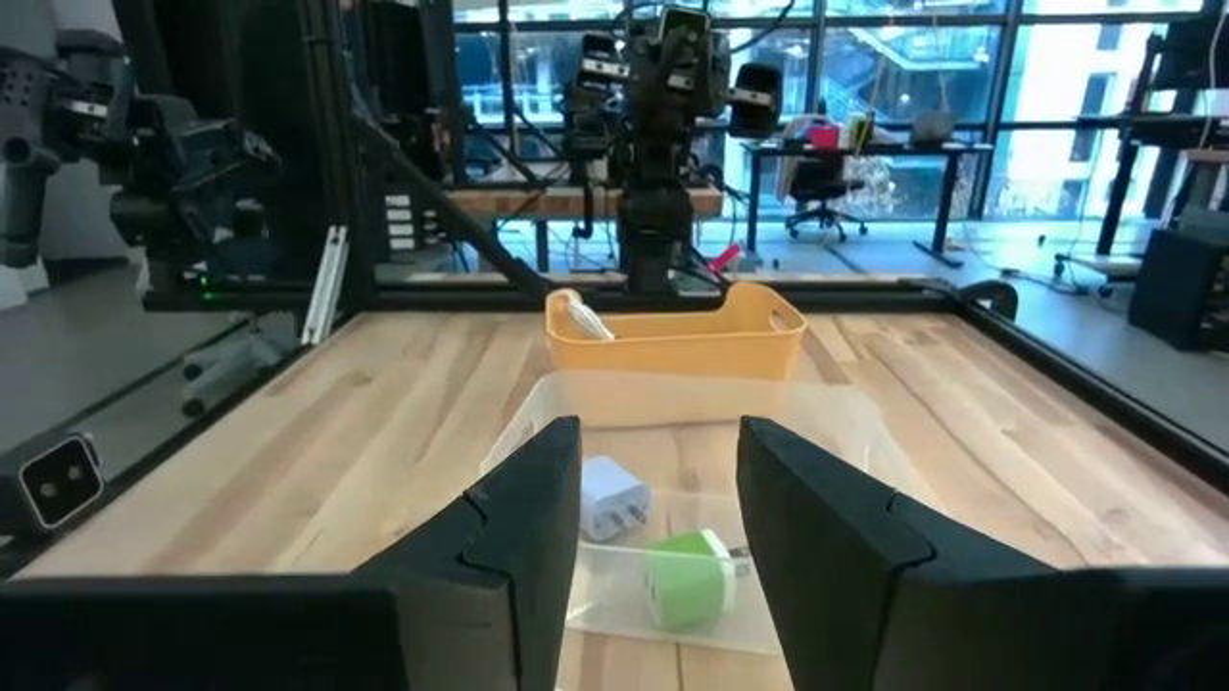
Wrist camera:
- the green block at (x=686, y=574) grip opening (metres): 0.041
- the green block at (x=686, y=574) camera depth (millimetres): 290
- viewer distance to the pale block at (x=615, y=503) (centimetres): 35.9
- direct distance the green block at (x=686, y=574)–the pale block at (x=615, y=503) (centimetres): 7.8
